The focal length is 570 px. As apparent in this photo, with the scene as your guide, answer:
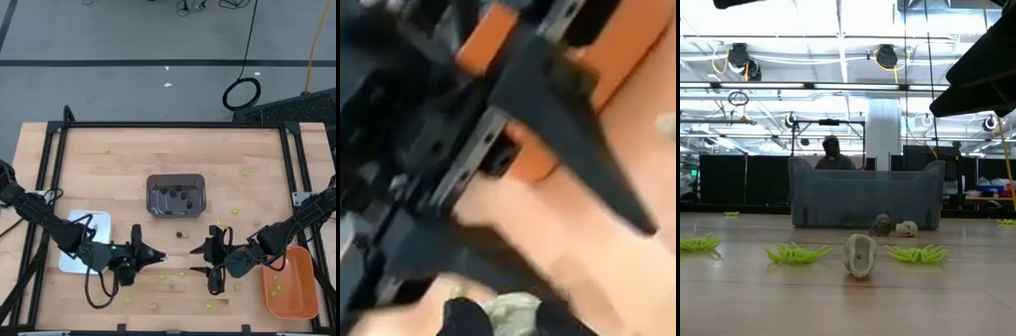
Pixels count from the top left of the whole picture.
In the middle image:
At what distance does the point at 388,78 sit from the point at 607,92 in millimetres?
278

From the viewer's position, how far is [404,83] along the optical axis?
0.221 meters

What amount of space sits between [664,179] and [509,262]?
17.0cm

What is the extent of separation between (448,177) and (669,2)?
0.903 feet

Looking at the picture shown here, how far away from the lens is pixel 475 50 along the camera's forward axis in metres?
0.542

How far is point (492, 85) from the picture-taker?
0.770ft

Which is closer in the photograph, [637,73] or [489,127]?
[489,127]

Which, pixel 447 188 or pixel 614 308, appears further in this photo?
pixel 614 308

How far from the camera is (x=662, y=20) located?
0.446 metres

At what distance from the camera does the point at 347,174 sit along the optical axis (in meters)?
0.224

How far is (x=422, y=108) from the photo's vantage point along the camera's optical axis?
231mm

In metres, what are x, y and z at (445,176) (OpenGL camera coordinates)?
(-0.028, -0.004, -0.250)

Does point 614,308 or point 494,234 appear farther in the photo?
point 614,308

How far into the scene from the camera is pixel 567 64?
0.229 meters

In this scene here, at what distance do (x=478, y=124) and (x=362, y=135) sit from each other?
5.1 centimetres

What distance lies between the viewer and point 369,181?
9.43 inches

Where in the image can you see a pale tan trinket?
(512, 326)

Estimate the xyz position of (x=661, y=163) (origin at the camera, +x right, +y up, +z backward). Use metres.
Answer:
(0.098, 0.002, -0.382)
